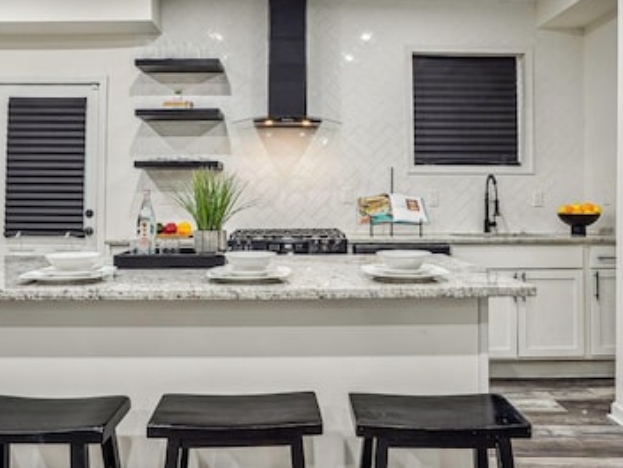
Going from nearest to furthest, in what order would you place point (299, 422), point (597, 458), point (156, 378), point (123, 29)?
point (299, 422), point (156, 378), point (597, 458), point (123, 29)

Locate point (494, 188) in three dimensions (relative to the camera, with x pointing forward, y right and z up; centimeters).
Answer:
(500, 137, 34)

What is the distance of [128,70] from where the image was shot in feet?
15.9

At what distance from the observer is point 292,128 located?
4910 millimetres

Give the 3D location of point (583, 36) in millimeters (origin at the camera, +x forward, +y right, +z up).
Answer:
(4991, 2052, 1496)

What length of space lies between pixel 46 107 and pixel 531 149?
363 centimetres

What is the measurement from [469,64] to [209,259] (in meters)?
3.23

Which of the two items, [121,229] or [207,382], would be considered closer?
[207,382]

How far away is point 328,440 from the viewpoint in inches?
85.1

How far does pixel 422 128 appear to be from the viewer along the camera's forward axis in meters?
5.00

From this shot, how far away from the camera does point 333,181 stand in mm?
4958

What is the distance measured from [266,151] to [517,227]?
77.1 inches

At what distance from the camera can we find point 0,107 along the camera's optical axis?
487 centimetres

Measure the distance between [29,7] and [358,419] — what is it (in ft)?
12.9

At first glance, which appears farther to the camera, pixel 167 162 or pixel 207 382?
pixel 167 162

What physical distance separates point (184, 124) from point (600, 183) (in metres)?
3.08

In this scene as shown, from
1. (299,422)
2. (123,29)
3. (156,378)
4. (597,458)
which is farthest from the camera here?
(123,29)

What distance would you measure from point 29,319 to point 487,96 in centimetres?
390

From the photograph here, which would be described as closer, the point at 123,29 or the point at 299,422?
the point at 299,422

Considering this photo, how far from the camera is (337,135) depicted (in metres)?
4.95

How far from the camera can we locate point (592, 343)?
4.45 metres

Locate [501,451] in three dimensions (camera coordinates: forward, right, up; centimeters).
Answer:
(171, 47, -54)

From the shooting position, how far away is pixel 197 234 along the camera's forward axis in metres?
2.58
